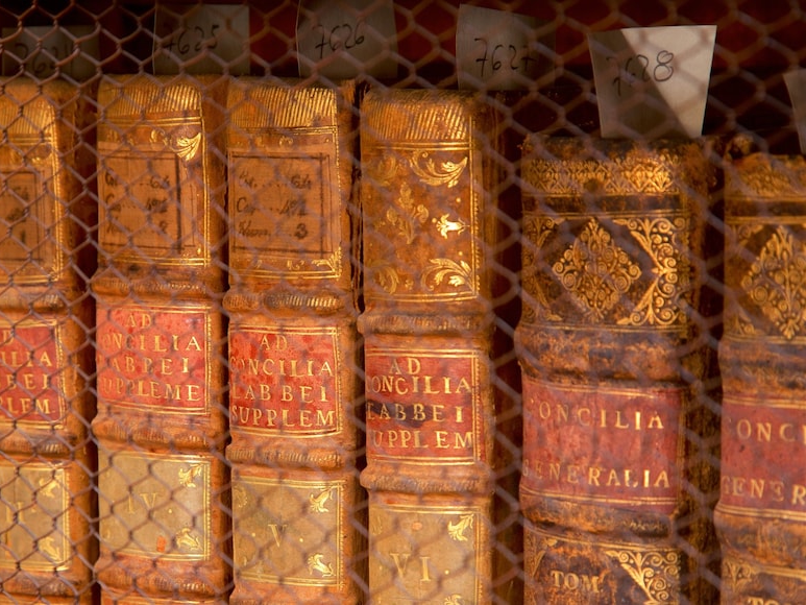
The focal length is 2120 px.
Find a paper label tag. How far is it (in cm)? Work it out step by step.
Location: (652, 80)
Endpoints: (599, 104), (714, 49)
Size in the image = √((714 - 599)² + (104 - 49)²) = 127 px
Actual size ≈ 5.0 cm
Depth = focal length · actual size / size in the image = 2120 · 5.0 / 127 = 83.5 cm
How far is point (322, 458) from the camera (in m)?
0.897
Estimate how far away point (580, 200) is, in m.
0.831
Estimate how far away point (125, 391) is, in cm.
93.8
